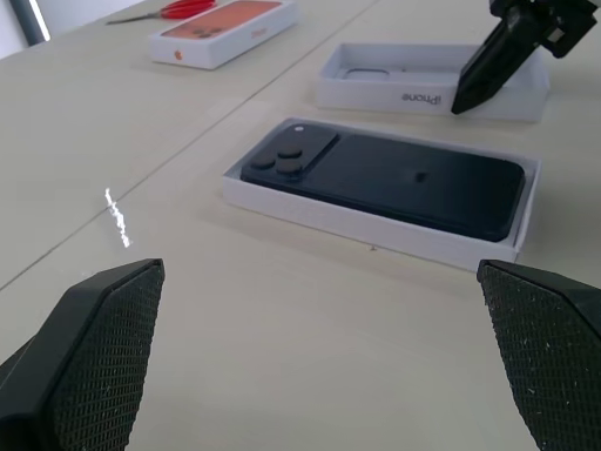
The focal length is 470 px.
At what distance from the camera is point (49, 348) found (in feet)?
0.20

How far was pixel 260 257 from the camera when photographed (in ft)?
0.83

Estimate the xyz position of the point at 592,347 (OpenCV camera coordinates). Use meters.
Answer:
(0.042, 0.018, 0.068)

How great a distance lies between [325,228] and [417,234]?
0.05 m

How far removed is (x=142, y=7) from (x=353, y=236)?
2.181ft

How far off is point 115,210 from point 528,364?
270mm

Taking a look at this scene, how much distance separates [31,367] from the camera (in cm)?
5.9

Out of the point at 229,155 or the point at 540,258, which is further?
the point at 229,155

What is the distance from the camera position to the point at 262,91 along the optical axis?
42.8cm

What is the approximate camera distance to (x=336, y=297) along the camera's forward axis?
0.739 feet

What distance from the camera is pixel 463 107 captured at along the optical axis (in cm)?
34.9

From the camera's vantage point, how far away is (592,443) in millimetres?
68

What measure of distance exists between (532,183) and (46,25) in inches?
40.51

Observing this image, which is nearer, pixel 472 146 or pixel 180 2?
pixel 472 146

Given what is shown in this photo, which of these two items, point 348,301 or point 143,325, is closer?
point 143,325

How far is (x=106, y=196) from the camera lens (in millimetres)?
312

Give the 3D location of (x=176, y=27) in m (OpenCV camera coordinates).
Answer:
(-0.141, -0.225, 0.522)
